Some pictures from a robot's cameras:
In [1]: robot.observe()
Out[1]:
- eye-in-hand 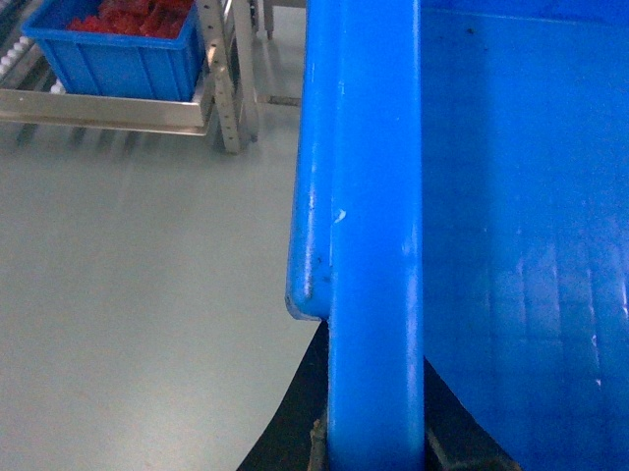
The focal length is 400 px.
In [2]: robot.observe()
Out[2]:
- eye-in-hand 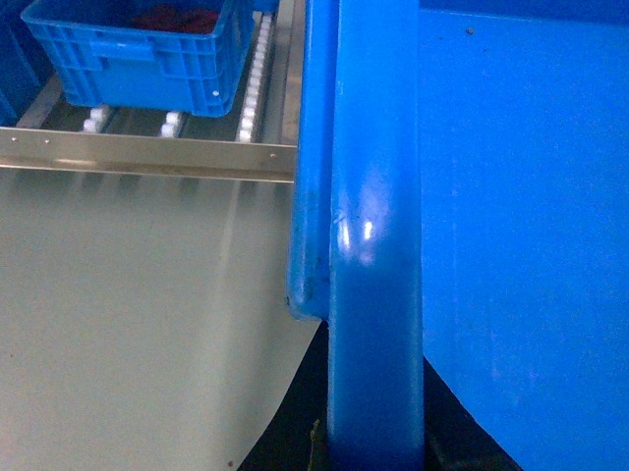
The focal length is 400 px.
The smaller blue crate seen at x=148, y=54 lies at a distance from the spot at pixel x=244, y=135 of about 214 mm.
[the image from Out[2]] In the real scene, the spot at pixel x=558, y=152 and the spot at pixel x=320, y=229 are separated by 229 mm, point to point.
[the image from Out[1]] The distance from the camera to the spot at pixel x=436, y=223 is 236 mm.
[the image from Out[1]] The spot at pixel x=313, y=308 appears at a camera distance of 69 mm.
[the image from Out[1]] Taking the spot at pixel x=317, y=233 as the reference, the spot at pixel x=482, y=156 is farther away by 177 mm.
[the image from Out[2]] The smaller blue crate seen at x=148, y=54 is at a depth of 704 mm.
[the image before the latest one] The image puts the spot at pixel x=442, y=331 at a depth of 223 mm.
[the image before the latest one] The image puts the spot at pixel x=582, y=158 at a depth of 252 mm.
